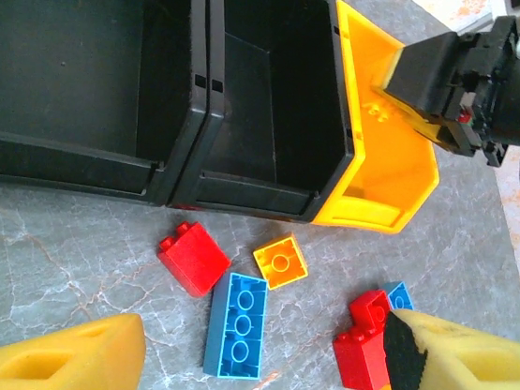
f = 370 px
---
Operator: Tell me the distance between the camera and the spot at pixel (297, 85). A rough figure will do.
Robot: 312 millimeters
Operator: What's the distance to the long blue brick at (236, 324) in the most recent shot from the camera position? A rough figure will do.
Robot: 246 millimeters
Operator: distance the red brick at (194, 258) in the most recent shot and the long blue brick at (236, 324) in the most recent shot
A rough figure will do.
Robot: 54 millimeters
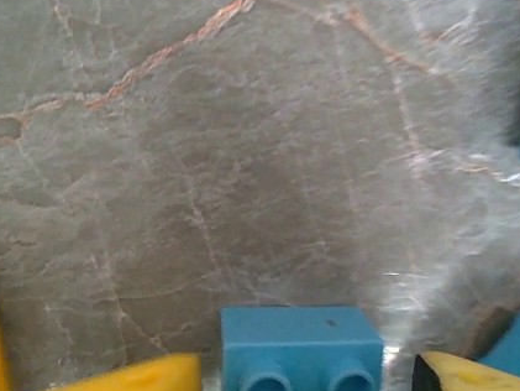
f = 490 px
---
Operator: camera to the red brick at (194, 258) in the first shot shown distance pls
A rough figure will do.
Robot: 239 millimeters
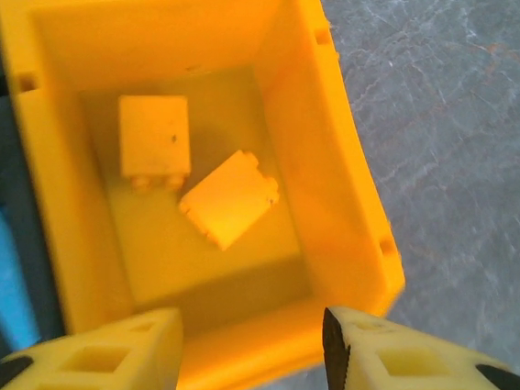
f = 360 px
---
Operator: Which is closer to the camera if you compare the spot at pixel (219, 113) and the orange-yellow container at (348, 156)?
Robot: the orange-yellow container at (348, 156)
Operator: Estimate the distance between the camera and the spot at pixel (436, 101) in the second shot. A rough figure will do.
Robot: 107 millimeters
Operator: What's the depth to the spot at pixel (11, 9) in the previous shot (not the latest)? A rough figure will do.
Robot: 96 millimeters
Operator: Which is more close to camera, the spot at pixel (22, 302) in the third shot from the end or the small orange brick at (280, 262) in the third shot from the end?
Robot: the spot at pixel (22, 302) in the third shot from the end
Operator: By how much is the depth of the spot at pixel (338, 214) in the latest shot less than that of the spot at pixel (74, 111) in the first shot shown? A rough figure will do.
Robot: 58 millimeters
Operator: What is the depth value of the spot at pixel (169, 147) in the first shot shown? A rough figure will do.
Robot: 202 millimeters
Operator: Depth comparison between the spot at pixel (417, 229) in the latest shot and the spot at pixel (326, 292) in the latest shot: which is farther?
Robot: the spot at pixel (417, 229) in the latest shot
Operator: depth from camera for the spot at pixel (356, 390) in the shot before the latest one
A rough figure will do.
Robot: 92 millimeters
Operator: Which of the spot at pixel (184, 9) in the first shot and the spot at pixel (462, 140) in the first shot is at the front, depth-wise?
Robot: the spot at pixel (184, 9) in the first shot
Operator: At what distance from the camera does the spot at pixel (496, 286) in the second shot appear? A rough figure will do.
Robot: 115 millimeters
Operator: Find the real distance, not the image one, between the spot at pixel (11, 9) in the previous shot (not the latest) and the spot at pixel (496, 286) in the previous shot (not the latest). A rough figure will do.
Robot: 121 millimeters
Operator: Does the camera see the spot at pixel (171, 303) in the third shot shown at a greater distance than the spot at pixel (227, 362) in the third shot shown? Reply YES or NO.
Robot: YES
